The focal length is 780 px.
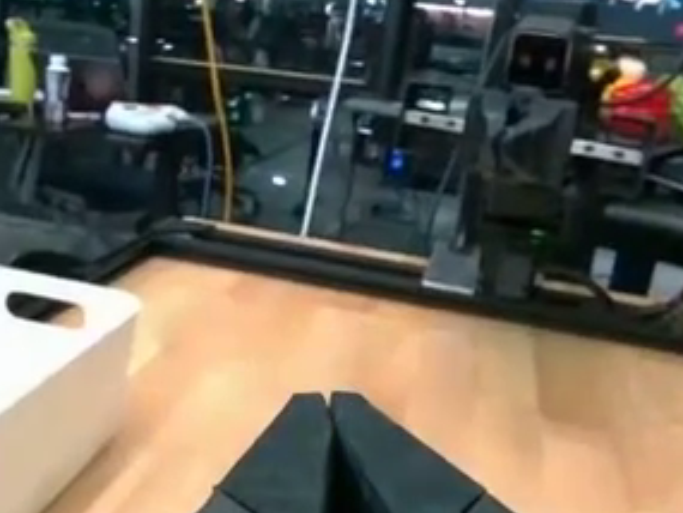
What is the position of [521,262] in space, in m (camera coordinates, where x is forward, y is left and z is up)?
(0.752, -0.166, -0.007)

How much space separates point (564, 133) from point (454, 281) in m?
0.252

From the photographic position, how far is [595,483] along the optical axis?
0.486m

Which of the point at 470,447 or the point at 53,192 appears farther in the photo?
the point at 53,192

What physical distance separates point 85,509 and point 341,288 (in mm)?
434

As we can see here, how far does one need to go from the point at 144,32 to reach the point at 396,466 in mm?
3166

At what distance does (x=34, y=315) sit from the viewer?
0.577 metres

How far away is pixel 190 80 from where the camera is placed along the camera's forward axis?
303.3 centimetres

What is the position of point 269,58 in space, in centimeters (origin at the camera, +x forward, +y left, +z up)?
(329.7, 31.3, 83.1)

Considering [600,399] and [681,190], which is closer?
[600,399]

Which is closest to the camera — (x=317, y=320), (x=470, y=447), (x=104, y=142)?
(x=470, y=447)

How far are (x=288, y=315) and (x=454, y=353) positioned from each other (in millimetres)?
147

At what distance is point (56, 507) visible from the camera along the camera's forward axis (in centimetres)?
37.9

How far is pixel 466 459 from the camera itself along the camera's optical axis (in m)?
0.491

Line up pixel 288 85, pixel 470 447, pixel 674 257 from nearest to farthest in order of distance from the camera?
pixel 470 447 → pixel 674 257 → pixel 288 85

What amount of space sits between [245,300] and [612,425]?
0.324 metres

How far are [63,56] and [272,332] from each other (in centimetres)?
200.8

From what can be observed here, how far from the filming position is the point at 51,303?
58.9 cm

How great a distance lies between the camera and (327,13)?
10.698 ft

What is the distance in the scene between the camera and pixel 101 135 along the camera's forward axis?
2.286 metres

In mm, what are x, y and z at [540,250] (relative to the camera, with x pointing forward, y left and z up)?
(746, -182, 5)

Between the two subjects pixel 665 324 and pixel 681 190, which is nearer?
pixel 665 324

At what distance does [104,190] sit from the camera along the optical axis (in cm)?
284.6
